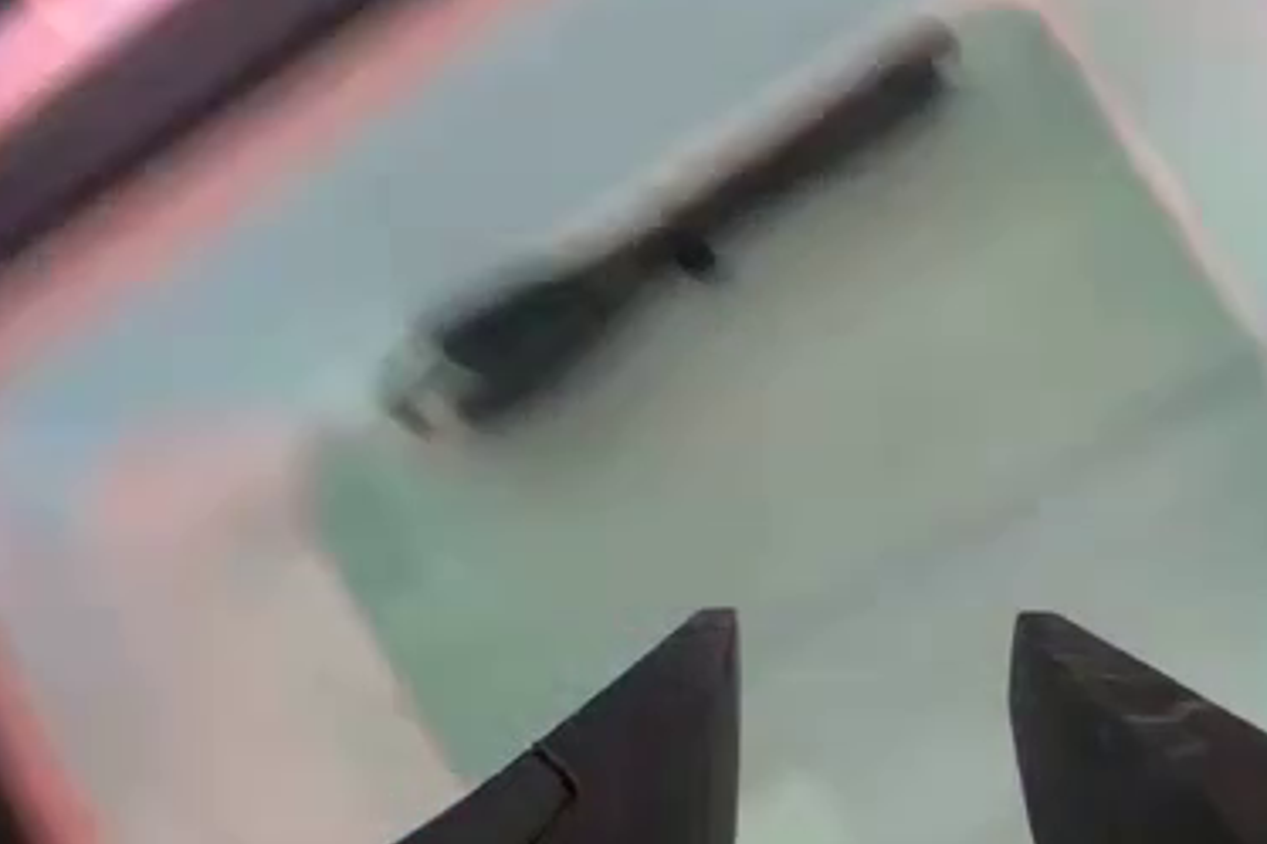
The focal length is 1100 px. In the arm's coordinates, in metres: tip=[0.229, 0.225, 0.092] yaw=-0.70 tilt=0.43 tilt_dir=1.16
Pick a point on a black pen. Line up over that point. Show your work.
Black pen: pixel (672, 228)
Going straight down, the gripper lands at: (900, 609)
Offset right in the picture ≈ -0.039 m
Offset up in the picture ≈ 0.067 m
Picture right, in the arm's axes = (cos(yaw), sin(yaw)) = (cos(-0.70), sin(-0.70)) = (0.765, -0.644)
Picture up, in the arm's axes = (-sin(yaw), cos(yaw)) = (0.644, 0.765)
Move = offset right × picture right + offset up × picture up = -0.039 × (0.765, -0.644) + 0.067 × (0.644, 0.765) = (0.013, 0.076) m
New position = tip + move = (0.229, 0.225) + (0.013, 0.076) = (0.242, 0.301) m
Length of the move = √(0.013² + 0.076²) = 0.077 m
Lined up before moving (within 0.02 m)? 0.077 ≥ 0.02, so no
